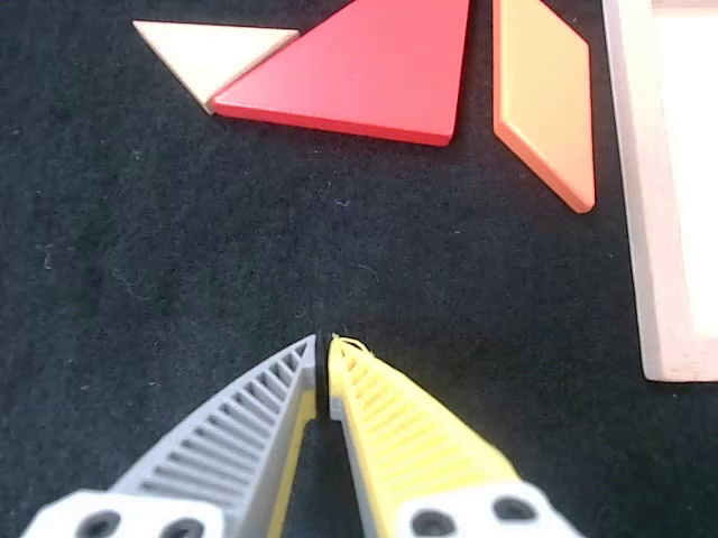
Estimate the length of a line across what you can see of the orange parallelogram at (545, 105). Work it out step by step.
Real span ≈ 2.8 cm
Edges: (493, 108), (591, 104)
Span in pixels = √((591 - 493)² + (108 - 104)²) = 98 px
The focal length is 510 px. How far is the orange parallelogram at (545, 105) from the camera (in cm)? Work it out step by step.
Depth = focal length × real span / span in pixels = 510 × 2.8 / 98 = 14.6 cm
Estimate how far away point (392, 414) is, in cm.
10.1
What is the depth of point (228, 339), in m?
0.144
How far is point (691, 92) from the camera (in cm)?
14.5
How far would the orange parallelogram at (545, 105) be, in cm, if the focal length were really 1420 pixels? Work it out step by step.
Depth = focal length × real span / span in pixels = 1420 × 2.8 / 98 = 40.6 cm
